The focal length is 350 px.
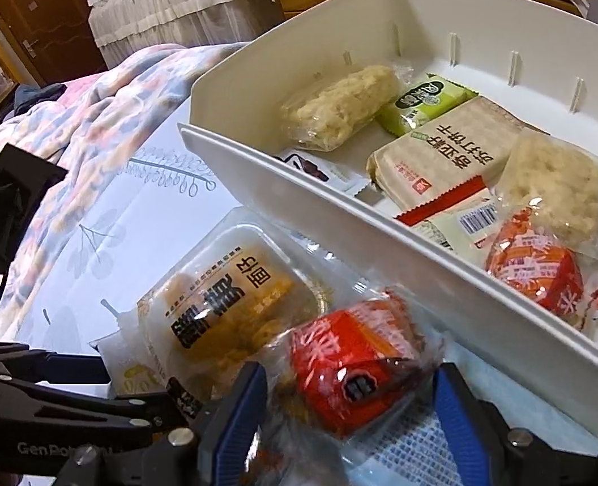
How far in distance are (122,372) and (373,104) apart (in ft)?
0.754

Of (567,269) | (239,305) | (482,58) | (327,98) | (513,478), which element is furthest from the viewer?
(482,58)

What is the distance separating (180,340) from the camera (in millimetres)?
152

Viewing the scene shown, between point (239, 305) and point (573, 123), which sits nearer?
point (239, 305)

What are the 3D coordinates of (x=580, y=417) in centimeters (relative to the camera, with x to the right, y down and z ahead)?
(11.2, 6.9, 9.2)

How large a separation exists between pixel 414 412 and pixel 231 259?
4.37 inches

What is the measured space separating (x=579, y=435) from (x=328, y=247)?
0.146m

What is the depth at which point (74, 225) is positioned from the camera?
52.5 centimetres

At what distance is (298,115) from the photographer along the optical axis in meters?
0.219

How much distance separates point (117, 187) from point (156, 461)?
1.083 feet

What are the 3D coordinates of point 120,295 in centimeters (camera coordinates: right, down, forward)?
(-14.1, 3.7, 24.5)

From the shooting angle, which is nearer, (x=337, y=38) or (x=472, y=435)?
(x=472, y=435)

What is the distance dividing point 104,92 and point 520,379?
113.0cm

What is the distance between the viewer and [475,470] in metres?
0.061

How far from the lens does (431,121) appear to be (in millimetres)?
218

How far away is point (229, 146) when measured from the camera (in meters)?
0.148

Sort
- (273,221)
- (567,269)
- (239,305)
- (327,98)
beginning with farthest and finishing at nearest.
(327,98) → (273,221) → (239,305) → (567,269)

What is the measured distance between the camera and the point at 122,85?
0.859 metres

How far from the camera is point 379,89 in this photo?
221mm

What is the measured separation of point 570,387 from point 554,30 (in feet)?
0.830

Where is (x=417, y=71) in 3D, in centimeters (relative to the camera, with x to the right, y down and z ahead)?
(10.3, -16.3, 28.1)

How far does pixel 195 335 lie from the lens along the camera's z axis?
151mm

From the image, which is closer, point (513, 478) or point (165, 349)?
point (513, 478)
